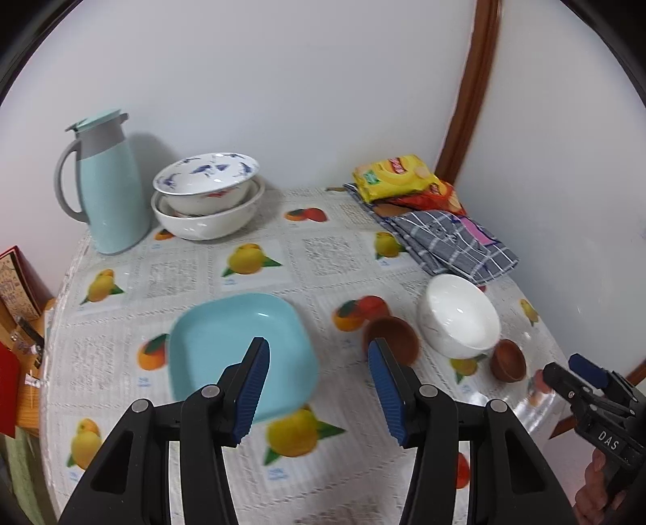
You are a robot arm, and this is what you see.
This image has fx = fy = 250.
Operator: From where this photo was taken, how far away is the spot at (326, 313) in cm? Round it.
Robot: 31 centimeters
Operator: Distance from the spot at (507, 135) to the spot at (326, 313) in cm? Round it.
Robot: 68 centimeters
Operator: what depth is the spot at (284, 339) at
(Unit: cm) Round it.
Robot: 27 centimeters
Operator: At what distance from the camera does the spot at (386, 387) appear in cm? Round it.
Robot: 9 centimeters
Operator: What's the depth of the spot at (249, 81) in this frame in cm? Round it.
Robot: 34 centimeters
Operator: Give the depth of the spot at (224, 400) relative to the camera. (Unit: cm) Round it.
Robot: 7 centimeters
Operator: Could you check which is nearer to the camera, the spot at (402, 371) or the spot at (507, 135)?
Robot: The spot at (402, 371)
